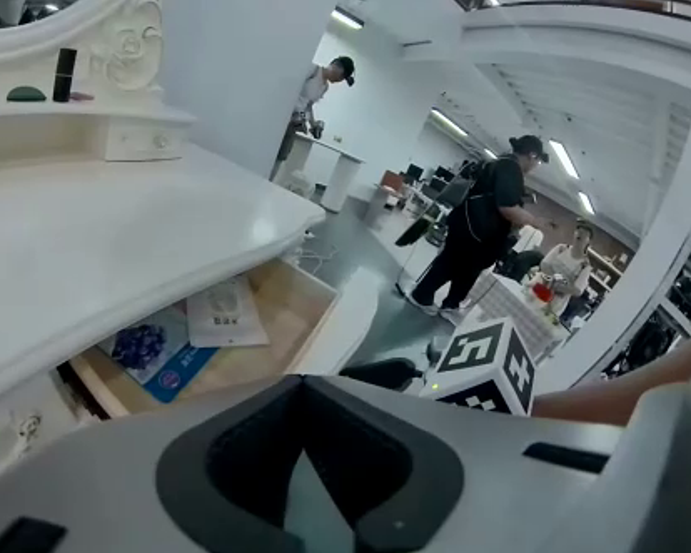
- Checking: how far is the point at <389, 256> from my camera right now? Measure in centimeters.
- around 288.7 centimeters
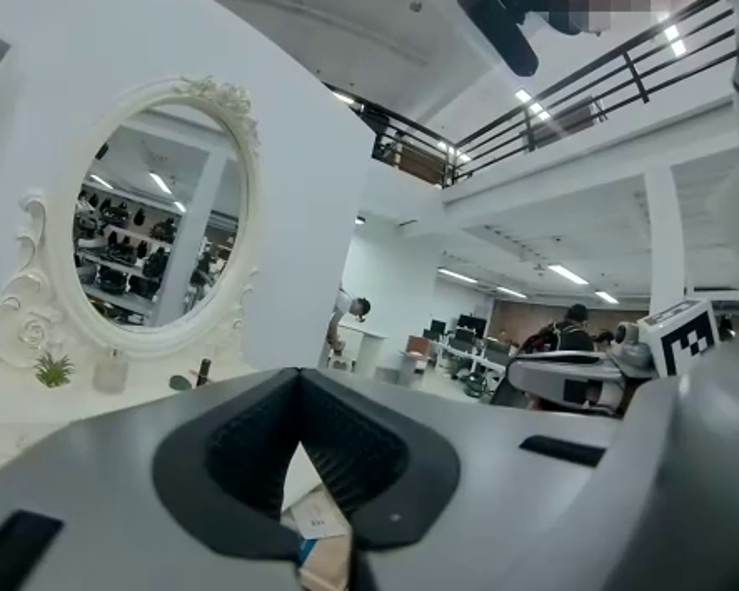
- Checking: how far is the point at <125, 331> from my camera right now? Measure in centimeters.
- around 39.3 centimeters
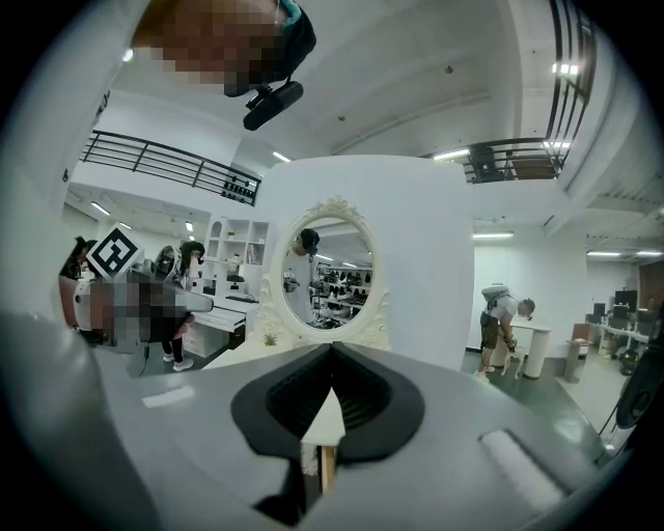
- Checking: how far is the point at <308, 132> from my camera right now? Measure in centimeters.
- around 415.9 centimeters
